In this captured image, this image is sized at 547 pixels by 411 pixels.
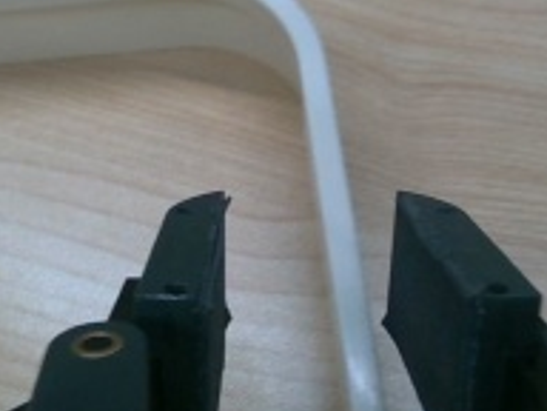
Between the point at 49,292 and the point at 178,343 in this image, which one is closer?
the point at 178,343

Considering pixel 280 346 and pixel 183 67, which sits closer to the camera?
pixel 280 346

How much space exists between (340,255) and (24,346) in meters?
0.083

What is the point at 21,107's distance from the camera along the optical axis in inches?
6.78

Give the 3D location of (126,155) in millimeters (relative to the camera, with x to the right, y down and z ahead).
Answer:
(-39, -13, 165)

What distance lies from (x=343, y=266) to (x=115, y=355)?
0.149 ft

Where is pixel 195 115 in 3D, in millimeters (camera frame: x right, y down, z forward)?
(-22, -25, 170)

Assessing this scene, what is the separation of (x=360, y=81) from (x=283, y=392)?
8.7cm

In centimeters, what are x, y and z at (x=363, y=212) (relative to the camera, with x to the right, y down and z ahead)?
(2.2, 0.2, 15.6)

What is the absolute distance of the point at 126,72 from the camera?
177 mm

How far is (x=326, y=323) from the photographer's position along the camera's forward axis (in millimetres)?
143

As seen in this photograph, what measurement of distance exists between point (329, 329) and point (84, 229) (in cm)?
6.6

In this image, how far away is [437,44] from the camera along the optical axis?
0.179 meters

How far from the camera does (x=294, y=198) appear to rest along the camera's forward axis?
15.8cm

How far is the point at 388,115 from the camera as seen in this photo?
0.168 m

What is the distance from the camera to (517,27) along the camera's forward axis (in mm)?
182

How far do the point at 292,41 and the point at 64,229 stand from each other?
7.3cm

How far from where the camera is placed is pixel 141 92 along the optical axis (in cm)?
17.4

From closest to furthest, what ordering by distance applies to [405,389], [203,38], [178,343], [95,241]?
1. [178,343]
2. [405,389]
3. [95,241]
4. [203,38]

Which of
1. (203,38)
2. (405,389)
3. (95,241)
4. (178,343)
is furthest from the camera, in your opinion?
(203,38)

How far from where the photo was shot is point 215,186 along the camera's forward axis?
160mm

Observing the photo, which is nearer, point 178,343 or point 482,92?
point 178,343

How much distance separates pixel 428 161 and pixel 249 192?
0.156 ft
